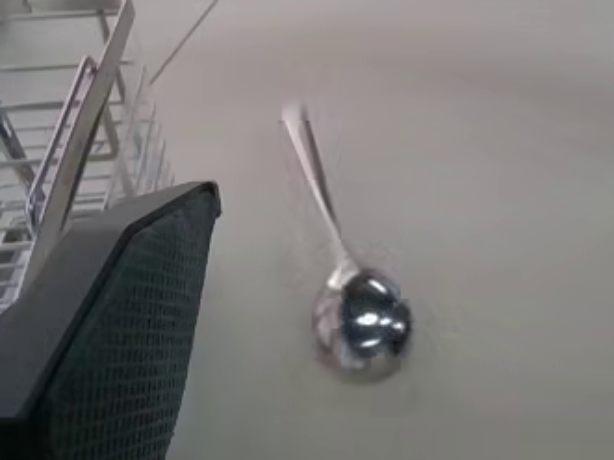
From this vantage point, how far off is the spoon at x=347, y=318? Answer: Approx. 32.5 centimetres
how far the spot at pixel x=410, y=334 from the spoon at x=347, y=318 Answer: Approx. 2.9 centimetres
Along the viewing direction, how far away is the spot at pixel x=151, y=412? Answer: Approx. 8.2 centimetres
